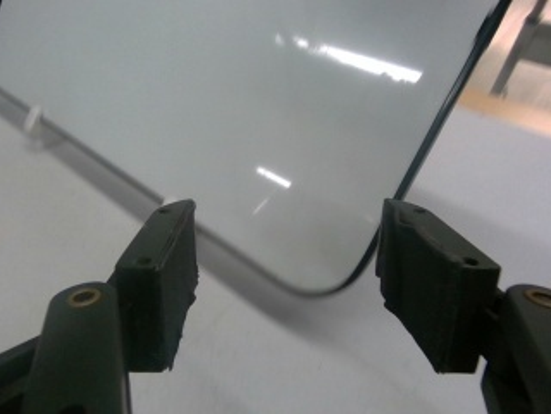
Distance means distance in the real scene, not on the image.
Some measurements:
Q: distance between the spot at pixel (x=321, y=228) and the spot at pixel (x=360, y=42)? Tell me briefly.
Somewhere around 0.09 metres.
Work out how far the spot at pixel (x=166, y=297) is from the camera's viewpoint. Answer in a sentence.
I'd estimate 0.07 metres.
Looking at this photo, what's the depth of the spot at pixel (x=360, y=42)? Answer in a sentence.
It's 0.18 metres away.
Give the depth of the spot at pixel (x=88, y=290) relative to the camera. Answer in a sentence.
It's 0.07 metres away.
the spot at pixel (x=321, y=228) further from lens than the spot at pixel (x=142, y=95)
No
